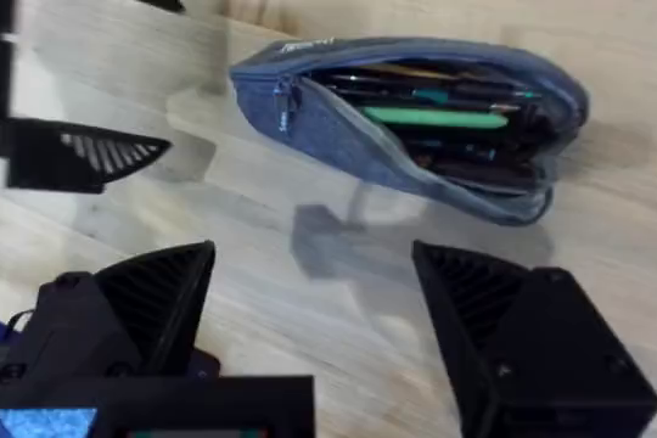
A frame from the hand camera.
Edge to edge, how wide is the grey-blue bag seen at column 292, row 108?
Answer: 9.2 cm.
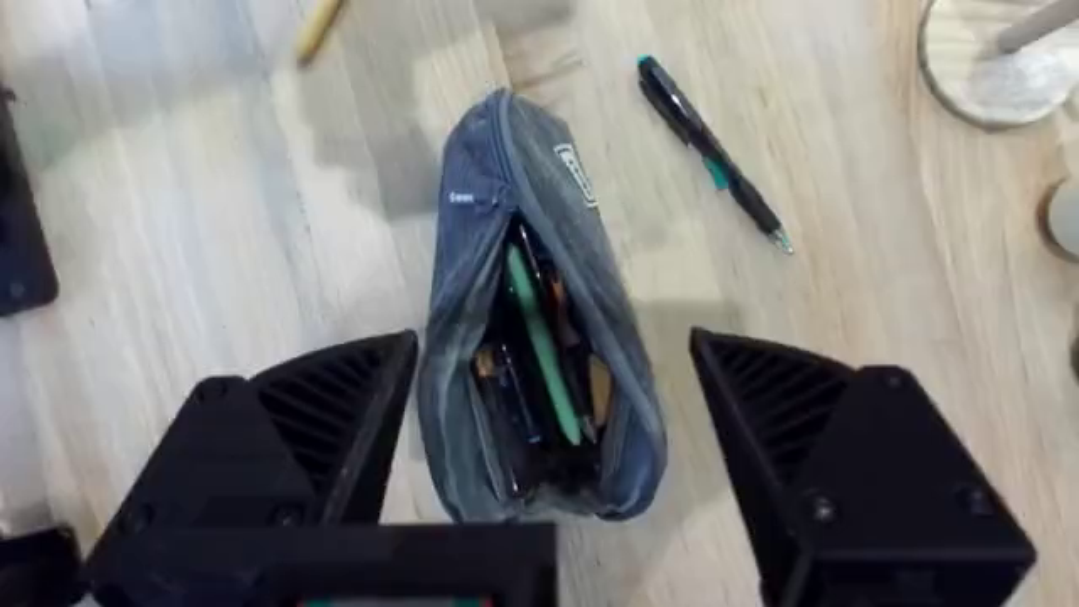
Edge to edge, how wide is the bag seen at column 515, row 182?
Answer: 9.6 cm.
